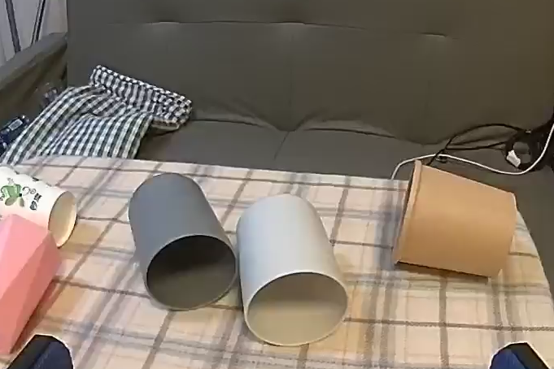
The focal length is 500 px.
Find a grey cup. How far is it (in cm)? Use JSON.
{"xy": [185, 258], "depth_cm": 39.9}
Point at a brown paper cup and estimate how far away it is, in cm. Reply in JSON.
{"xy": [456, 225], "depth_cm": 35.7}
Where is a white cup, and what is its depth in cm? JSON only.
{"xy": [5, 192], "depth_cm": 39.4}
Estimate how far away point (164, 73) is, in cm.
108.4
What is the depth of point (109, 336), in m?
0.339
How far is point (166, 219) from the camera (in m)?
0.352
